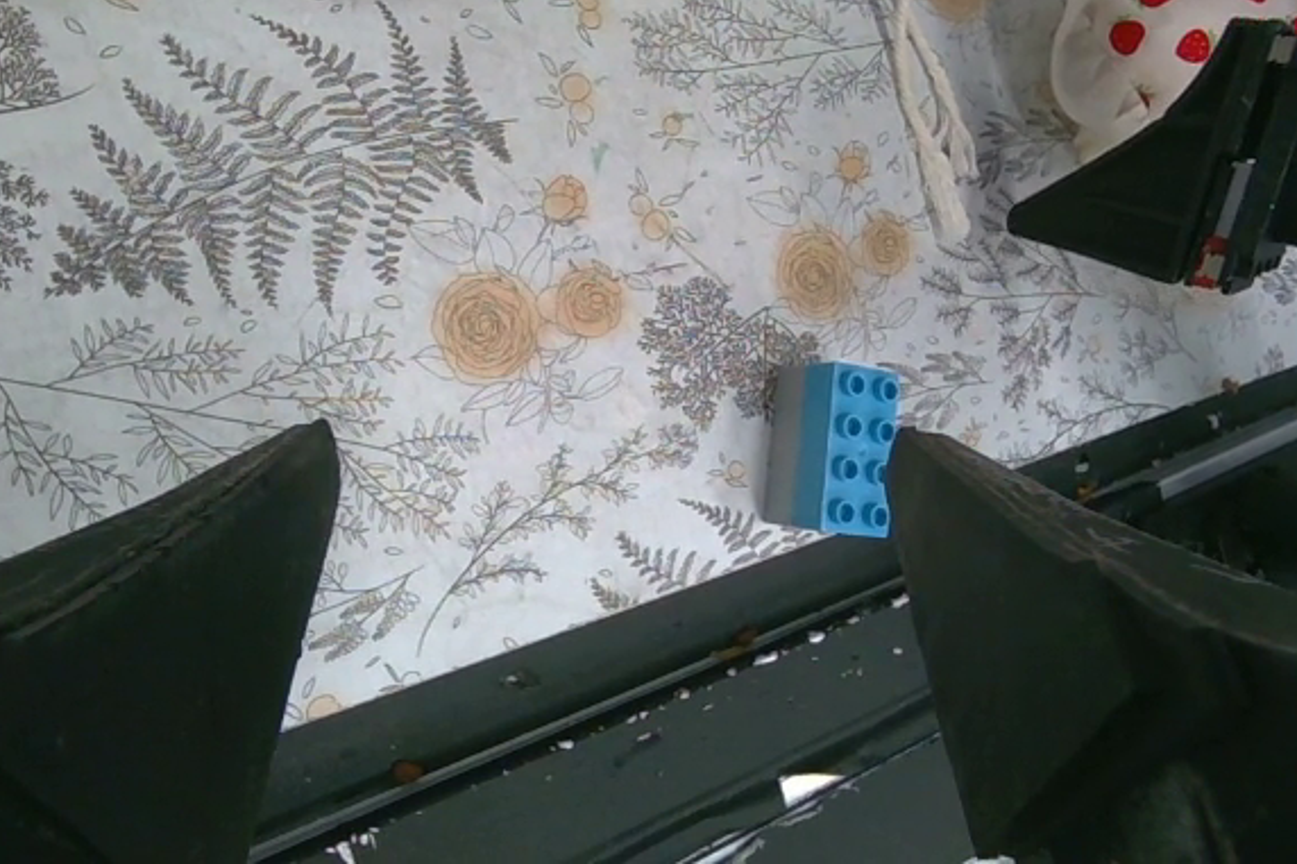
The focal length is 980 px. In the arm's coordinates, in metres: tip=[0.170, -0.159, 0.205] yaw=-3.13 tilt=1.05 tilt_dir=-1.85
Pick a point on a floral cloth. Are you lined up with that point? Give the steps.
Floral cloth: pixel (259, 178)
Going straight down, the gripper lands at: (358, 446)
Offset right in the image: about -0.035 m
Offset up in the image: about 0.087 m
Image right, in the arm's axes = (cos(yaw), sin(yaw)) = (cos(-3.13), sin(-3.13)) = (-1.000, -0.012)
Image up, in the arm's axes = (-sin(yaw), cos(yaw)) = (0.012, -1.000)
Move = offset right * image right + offset up * image up = -0.035 * (-1.000, -0.012) + 0.087 * (0.012, -1.000) = (0.036, -0.087) m
New position = tip + move = (0.170, -0.159) + (0.036, -0.087) = (0.206, -0.246) m
Length of the move = sqrt(0.036^2 + (-0.087)^2) = 0.094 m
Lined up (within 0.02 m)? 0.094 >= 0.02, so no
